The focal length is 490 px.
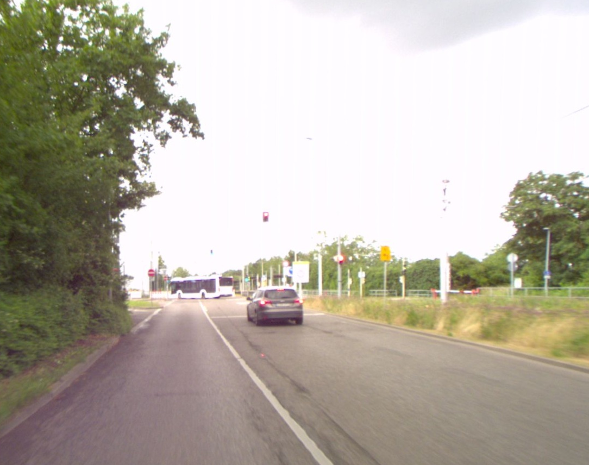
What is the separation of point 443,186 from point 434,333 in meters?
17.8

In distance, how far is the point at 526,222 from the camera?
150ft

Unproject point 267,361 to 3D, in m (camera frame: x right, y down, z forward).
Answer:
(-0.65, 2.83, 10.73)

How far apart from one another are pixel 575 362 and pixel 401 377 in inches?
125

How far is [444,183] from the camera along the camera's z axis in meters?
31.5

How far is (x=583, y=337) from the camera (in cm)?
1012

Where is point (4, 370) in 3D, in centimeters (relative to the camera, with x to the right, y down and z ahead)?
(-449, 211, 671)

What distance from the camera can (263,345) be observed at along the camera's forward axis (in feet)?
44.2

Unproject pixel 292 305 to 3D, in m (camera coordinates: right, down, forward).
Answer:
(-0.26, 2.67, 18.23)

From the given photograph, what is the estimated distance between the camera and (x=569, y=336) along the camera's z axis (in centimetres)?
1028

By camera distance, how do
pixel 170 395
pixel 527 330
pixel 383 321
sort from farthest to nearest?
pixel 383 321
pixel 527 330
pixel 170 395

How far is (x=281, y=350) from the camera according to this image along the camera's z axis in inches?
496

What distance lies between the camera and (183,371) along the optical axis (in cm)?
938

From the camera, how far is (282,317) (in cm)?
1803

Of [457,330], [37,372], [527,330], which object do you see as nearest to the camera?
[37,372]

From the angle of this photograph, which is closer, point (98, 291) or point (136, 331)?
point (98, 291)

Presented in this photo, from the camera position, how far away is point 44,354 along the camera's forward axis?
868cm

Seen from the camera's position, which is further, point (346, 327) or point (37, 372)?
point (346, 327)

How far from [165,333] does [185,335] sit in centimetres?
126

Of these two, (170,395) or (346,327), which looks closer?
(170,395)

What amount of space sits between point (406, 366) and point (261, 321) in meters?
8.87

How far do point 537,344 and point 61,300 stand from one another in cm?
1024

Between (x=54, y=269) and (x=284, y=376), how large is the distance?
727 cm
